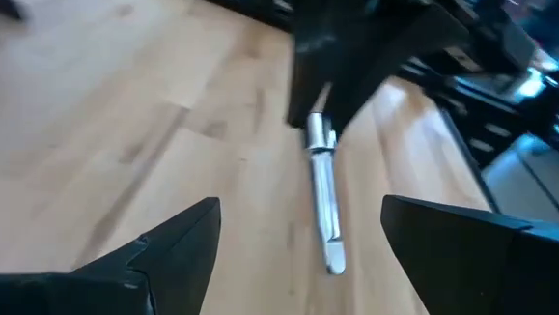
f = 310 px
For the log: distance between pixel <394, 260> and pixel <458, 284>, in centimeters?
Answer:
That's roughly 21.2 centimeters.
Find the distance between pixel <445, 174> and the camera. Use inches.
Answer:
The depth is 15.7 inches.
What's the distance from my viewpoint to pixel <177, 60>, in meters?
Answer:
I'd estimate 0.372 meters.
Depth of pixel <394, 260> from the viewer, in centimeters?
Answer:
It's about 26.6 centimeters away.
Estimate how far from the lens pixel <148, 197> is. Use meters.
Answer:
I'd estimate 0.224 meters.
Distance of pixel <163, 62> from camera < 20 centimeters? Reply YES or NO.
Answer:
NO
